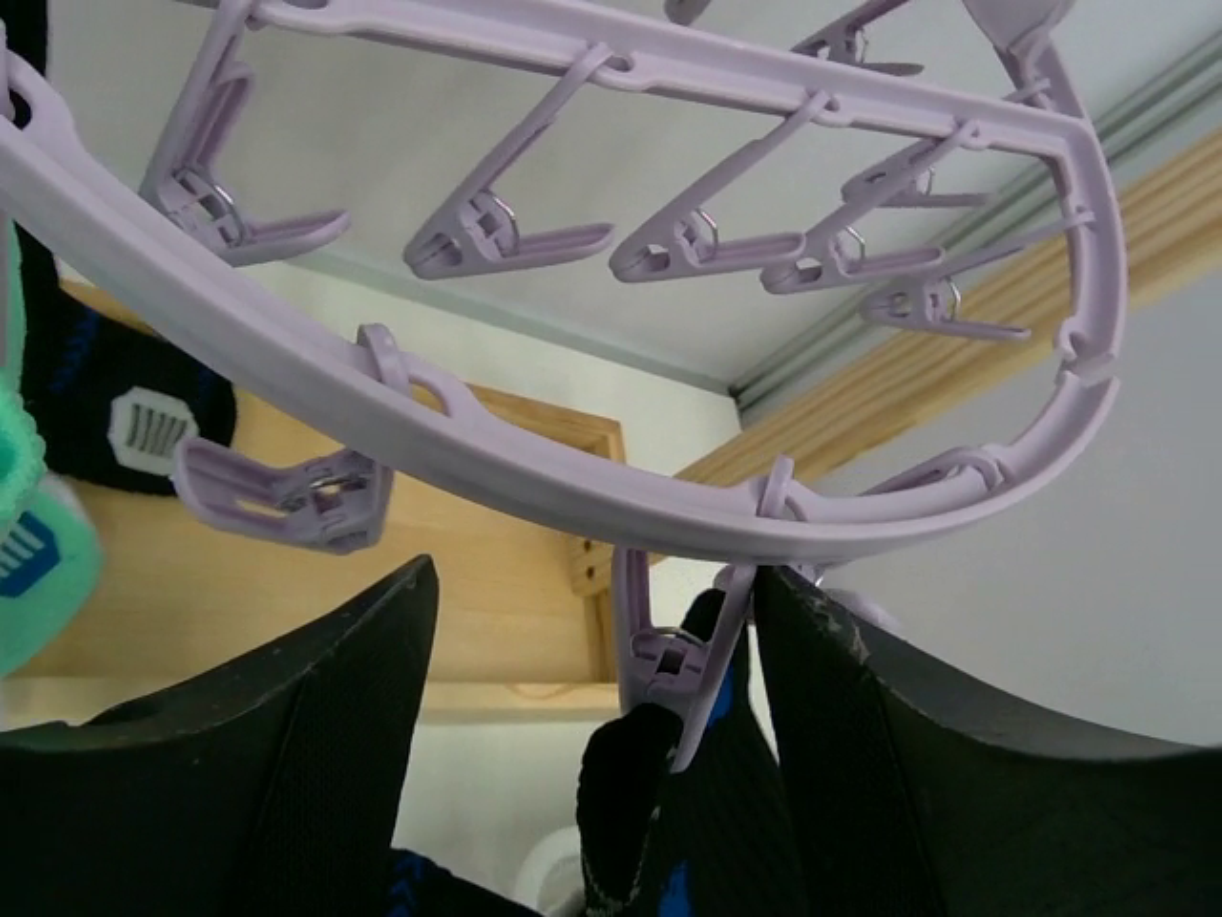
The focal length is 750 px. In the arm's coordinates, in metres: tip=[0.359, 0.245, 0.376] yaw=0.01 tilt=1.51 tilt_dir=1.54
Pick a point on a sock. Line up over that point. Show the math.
Sock: pixel (48, 553)
Going straight down, the gripper lands at: (218, 828)
Offset right in the picture ≈ -0.117 m
Offset up in the picture ≈ 0.108 m
Picture right, in the arm's axes = (cos(yaw), sin(yaw)) = (cos(0.01), sin(0.01)) = (1.000, 0.010)
Picture up, in the arm's axes = (-sin(yaw), cos(yaw)) = (-0.010, 1.000)
Move = offset right × picture right + offset up × picture up = -0.117 × (1.000, 0.010) + 0.108 × (-0.010, 1.000) = (-0.118, 0.107) m
Goal = tip + move = (0.359, 0.245) + (-0.118, 0.107) = (0.241, 0.352) m
Distance to move = √((-0.118)² + 0.107²) = 0.159 m
Lined up to begin with (within 0.02 m)? 0.159 ≥ 0.02, so no
